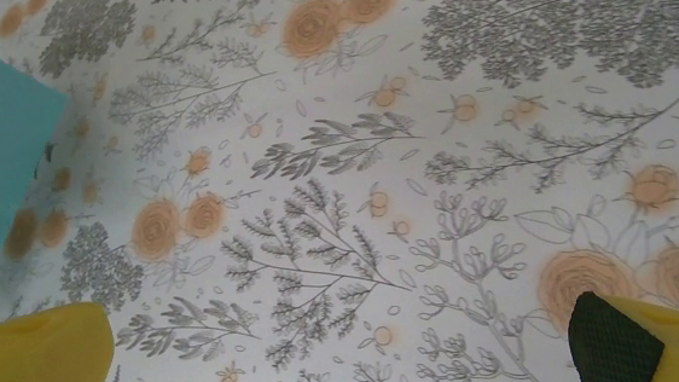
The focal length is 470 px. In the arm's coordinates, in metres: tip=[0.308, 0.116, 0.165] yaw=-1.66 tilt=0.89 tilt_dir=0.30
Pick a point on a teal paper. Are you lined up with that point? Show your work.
Teal paper: at (3, 114)
Where the gripper would land, going straight down: (479, 318)
Error right in the picture ≈ -0.272 m
Error up in the picture ≈ 0.128 m
Picture right, in the arm's axes = (cos(yaw), sin(yaw)) = (cos(-1.66), sin(-1.66)) = (-0.089, -0.996)
Picture up, in the arm's axes = (-sin(yaw), cos(yaw)) = (0.996, -0.089)
Move = error right × picture right + error up × picture up = -0.272 × (-0.089, -0.996) + 0.128 × (0.996, -0.089) = (0.152, 0.260) m
Target = tip + move = (0.308, 0.116) + (0.152, 0.260) = (0.460, 0.376) m
Distance to move = √(0.152² + 0.260²) = 0.301 m
Lined up (within 0.02 m)? 0.301 ≥ 0.02, so no
